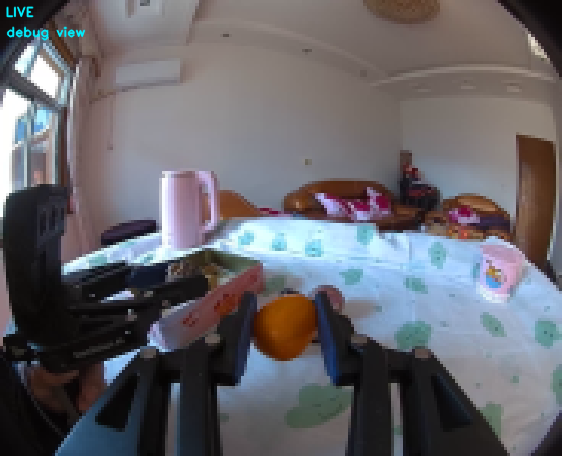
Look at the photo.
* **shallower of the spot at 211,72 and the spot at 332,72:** The spot at 211,72.
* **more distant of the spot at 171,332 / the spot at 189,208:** The spot at 189,208.
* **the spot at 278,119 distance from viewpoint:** 2.49 metres.
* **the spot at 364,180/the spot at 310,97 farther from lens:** The spot at 364,180.
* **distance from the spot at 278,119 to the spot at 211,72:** 1.11 metres.
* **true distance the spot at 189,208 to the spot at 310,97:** 2.96 metres.
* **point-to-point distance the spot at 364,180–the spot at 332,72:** 1.93 metres.
